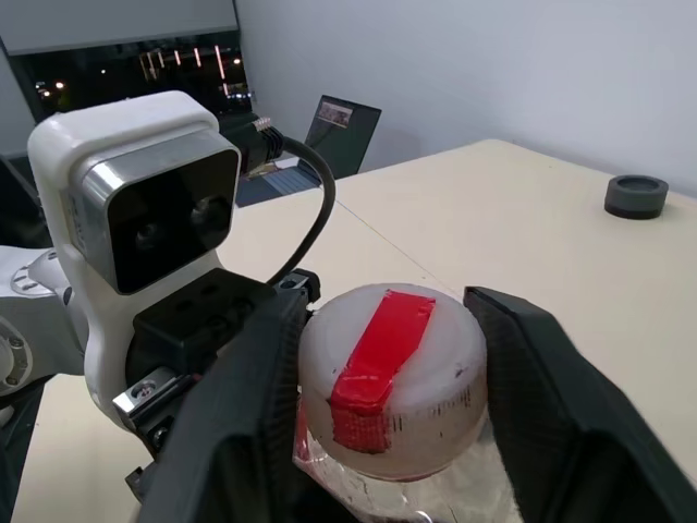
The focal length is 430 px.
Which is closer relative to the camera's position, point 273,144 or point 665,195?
point 273,144

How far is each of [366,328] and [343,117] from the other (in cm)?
100.6

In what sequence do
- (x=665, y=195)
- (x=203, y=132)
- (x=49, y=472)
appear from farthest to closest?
(x=665, y=195) > (x=49, y=472) > (x=203, y=132)

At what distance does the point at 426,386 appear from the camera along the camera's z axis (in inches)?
3.00

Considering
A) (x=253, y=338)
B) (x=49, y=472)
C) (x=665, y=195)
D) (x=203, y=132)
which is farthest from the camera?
(x=665, y=195)

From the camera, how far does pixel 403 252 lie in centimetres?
50.3

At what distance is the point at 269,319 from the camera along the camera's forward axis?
0.257 feet

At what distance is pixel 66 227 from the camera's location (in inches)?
4.69

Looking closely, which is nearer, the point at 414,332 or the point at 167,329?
the point at 414,332

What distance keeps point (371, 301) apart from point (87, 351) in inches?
4.28

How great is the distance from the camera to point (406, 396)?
7.5 cm

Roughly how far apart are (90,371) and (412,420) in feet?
0.394

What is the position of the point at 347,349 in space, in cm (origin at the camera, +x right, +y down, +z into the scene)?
(0.1, 1.6, 8.4)

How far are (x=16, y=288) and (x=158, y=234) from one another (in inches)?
4.79

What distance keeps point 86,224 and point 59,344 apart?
0.126 metres

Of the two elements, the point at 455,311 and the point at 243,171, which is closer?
the point at 455,311

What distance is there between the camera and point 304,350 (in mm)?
86

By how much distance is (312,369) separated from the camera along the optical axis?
8.3 cm

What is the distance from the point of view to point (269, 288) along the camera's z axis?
0.155 metres

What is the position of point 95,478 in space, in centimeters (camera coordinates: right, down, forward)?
(-16.3, 14.1, 28.5)

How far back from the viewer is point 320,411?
80 mm

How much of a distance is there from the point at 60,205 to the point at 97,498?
241 mm

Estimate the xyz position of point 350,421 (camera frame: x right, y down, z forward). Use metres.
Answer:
(0.001, 0.027, 0.076)
